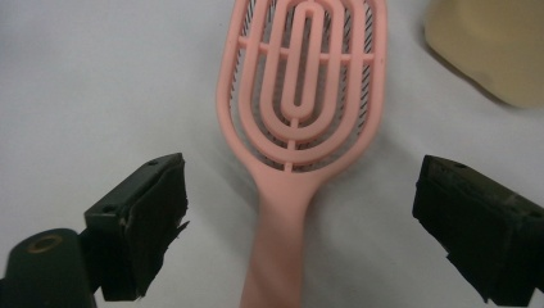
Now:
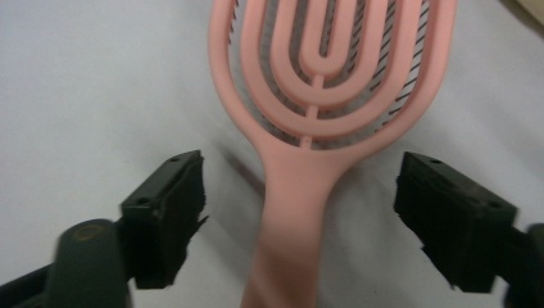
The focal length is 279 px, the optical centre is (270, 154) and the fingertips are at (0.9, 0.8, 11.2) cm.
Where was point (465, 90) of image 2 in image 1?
[415, 124]
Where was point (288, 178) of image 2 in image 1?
[276, 195]
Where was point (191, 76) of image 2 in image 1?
[203, 122]
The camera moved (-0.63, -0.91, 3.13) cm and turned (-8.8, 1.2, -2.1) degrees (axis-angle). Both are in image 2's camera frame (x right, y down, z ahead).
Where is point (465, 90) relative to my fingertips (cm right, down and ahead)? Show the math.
Match in image 1: (415, 124)
Lens distortion: small
Without the rotation = (415, 124) rotated by (8.8, -1.2, 2.1) degrees = (413, 86)
Shift in x = 413 - 465 = -52 px
Pixels from centre = 413 - 270 = 143 px
Depth = (focal length * move right - pixels from centre * move ahead) / shift = (279 * (-0.63) - 143 * 3.13) / (-52) = (-175.77 - 447.59) / (-52) = -623.36 / (-52) = 12.0 cm
Right of the camera = (x - centre x) * depth / focal length = (465 - 270) * 12.0 / 279 = 8.4 cm
Down from the camera = (y - centre y) * depth / focal length = (90 - 154) * 12.0 / 279 = -2.8 cm
From the fingertips = (right, down, depth) - fingertips = (8.4, -2.8, 12.0) - (0.9, 0.8, 11.2) = (7.5, -3.6, 0.8) cm
Between the fingers? no
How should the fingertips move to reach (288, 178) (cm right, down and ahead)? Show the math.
Match in image 1: (276, 195)
Lens distortion: small
Without the rotation = (276, 195) rotated by (8.8, -1.2, 2.1) degrees = (269, 152)
Shift in y = 152 - 178 = -26 px
Pixels from centre = 152 - 154 = -2 px
Depth = (focal length * move down - pixels from centre * move ahead) / shift = (279 * (-0.91) - (-2) * 3.13) / (-26) = (-253.89 - (-6.26)) / (-26) = -247.63 / (-26) = 9.5 cm
Right of the camera = (x - centre x) * depth / focal length = (288 - 270) * 9.5 / 279 = 0.6 cm
Down from the camera = (y - centre y) * depth / focal length = (178 - 154) * 9.5 / 279 = 0.8 cm
From the fingertips = (right, down, depth) - fingertips = (0.6, 0.8, 9.5) - (0.9, 0.8, 11.2) = (-0.3, 0.0, -1.7) cm
Between the fingers? yes
